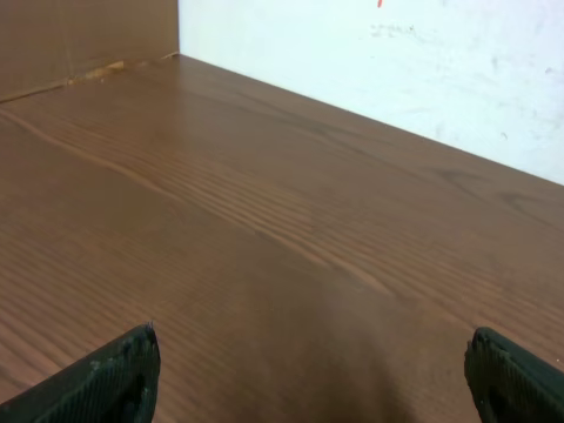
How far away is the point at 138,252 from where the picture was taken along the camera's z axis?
1.063ft

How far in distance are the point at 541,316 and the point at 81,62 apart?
650mm

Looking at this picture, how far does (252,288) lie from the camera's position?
1.008 feet

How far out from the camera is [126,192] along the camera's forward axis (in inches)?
15.19

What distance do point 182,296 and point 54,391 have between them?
23.5 centimetres

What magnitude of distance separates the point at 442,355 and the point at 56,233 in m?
0.323

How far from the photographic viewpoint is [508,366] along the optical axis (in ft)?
0.237

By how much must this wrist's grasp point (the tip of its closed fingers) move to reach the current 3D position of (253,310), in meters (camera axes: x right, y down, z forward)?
(-0.028, 0.041, 0.195)

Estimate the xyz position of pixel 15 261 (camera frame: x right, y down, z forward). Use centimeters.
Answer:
(-20.0, 3.8, 30.3)

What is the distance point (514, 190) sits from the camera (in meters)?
0.483

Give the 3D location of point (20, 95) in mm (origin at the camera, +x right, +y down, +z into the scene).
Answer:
(-334, -149, 516)

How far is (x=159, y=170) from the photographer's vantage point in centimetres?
42.0

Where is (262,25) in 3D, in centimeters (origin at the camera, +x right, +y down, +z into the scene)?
(-3.0, -30.0, 61.9)

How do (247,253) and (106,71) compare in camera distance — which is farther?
(106,71)

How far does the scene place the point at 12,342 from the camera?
0.253 m

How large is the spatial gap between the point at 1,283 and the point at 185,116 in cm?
30.8

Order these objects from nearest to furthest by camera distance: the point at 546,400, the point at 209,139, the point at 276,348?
the point at 546,400 < the point at 276,348 < the point at 209,139

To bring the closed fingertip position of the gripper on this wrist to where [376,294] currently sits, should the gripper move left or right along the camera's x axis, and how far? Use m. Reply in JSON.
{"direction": "right", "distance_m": 0.073}

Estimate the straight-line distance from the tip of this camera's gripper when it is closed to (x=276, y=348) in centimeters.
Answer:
18.3

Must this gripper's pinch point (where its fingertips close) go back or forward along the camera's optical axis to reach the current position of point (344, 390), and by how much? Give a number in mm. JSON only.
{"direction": "forward", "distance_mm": 152}

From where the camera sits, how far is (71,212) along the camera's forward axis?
354mm

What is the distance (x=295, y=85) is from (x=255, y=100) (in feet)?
0.280

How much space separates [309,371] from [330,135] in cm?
36.0

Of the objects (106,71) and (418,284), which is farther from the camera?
(106,71)

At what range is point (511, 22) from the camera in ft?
1.496

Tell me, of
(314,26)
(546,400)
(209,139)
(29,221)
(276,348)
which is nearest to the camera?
(546,400)

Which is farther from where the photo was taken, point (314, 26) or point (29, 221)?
point (314, 26)
